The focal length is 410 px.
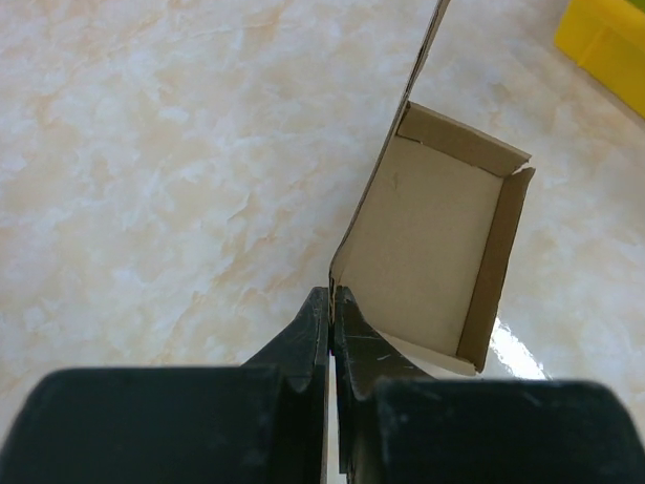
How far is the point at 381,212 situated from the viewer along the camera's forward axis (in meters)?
0.249

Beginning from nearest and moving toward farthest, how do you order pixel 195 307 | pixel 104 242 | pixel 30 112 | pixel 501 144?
1. pixel 501 144
2. pixel 195 307
3. pixel 104 242
4. pixel 30 112

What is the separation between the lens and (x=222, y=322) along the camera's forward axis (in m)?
0.266

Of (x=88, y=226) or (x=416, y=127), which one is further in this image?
(x=88, y=226)

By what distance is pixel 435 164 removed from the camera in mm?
260

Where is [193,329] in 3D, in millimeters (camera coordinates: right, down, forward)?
(-83, 56, 266)

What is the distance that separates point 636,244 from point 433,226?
141 mm

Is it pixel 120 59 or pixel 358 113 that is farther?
pixel 120 59

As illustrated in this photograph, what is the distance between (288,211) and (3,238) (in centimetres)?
20.9

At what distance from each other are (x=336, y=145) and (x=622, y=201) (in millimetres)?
204

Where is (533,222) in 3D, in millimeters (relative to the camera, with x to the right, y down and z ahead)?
(144, -14, 275)

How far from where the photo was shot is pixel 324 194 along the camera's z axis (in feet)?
0.964

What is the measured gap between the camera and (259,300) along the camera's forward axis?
270mm

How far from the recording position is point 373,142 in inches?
12.08

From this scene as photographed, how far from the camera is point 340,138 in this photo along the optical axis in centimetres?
31.0

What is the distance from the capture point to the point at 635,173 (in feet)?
0.927

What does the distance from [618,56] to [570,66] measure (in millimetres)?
42

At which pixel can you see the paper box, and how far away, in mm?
[435,255], 244 mm
